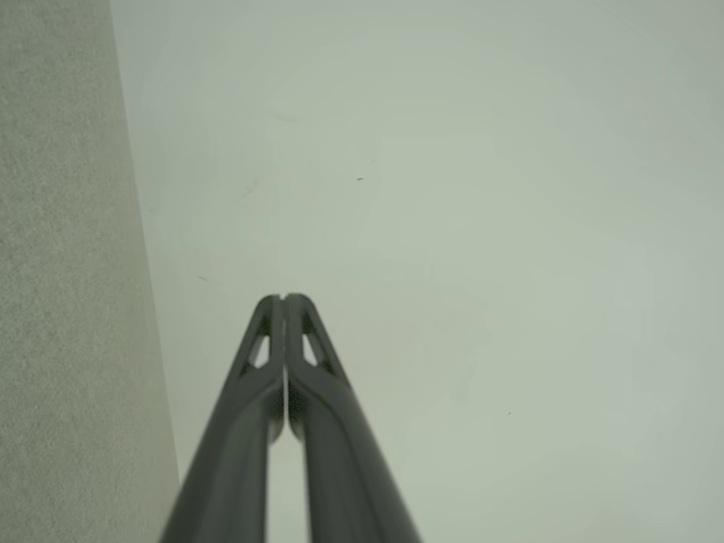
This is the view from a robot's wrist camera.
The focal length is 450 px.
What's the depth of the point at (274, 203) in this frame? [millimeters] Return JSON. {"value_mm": 638}
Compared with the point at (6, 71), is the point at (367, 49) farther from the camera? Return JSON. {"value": true}
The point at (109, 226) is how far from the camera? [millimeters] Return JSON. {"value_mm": 270}
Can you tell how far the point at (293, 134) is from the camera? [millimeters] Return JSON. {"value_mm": 593}
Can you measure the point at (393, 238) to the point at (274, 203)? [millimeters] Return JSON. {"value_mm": 185}
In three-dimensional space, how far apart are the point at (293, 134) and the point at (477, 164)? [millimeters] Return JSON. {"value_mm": 257}
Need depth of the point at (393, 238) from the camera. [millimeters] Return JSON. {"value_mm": 693}
